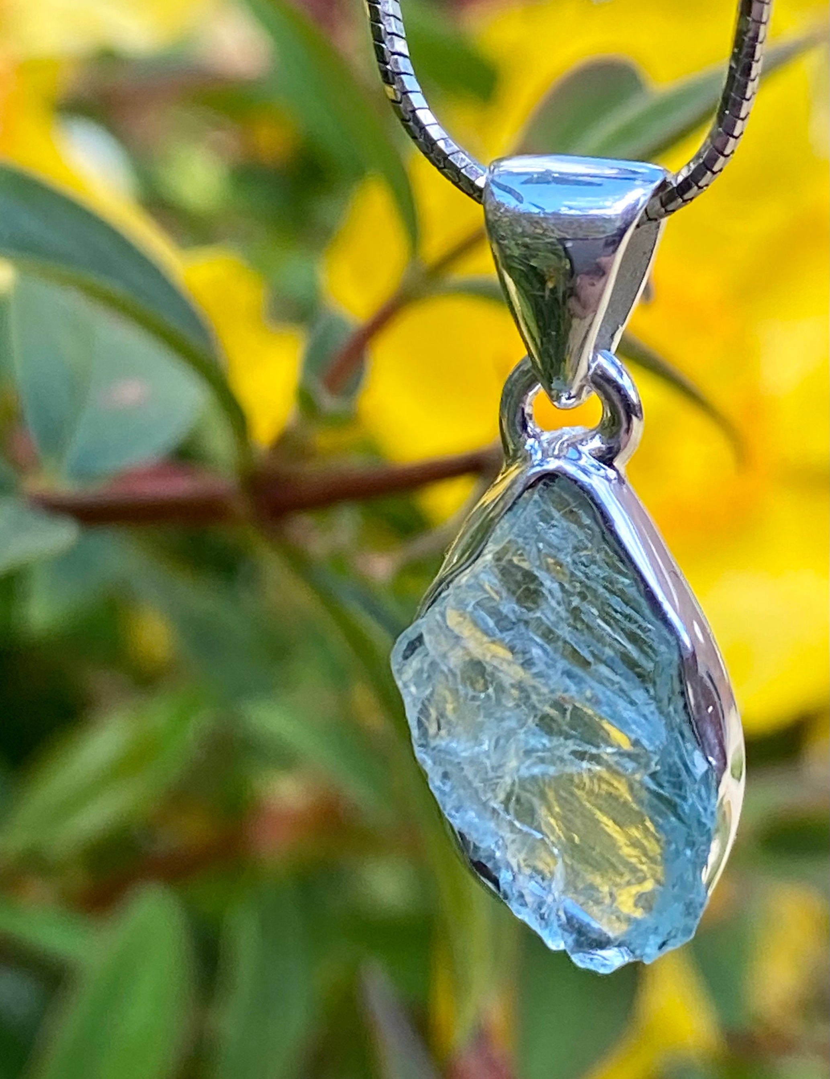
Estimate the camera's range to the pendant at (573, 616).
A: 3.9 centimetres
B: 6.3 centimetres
B
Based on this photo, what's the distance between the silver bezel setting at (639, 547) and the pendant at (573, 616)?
0.3 centimetres
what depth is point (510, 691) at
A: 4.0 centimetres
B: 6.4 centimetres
B
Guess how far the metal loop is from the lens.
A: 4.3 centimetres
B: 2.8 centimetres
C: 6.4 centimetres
C
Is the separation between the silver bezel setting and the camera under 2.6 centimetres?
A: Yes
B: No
B
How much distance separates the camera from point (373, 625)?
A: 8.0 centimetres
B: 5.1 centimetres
A
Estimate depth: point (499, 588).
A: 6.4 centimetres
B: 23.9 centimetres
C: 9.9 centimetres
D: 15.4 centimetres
A
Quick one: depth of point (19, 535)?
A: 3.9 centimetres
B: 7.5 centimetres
B
